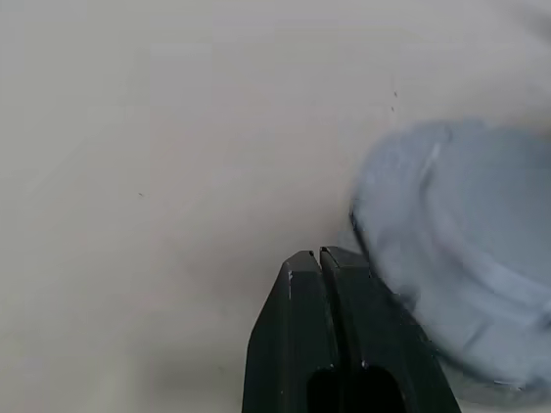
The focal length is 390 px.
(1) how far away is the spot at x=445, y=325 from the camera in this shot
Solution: 8.4 centimeters.
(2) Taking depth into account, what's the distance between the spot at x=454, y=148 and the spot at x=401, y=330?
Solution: 6.7 centimeters.
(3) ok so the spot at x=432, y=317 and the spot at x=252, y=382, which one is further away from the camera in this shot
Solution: The spot at x=432, y=317.
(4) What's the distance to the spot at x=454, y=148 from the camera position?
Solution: 11.1 centimeters.
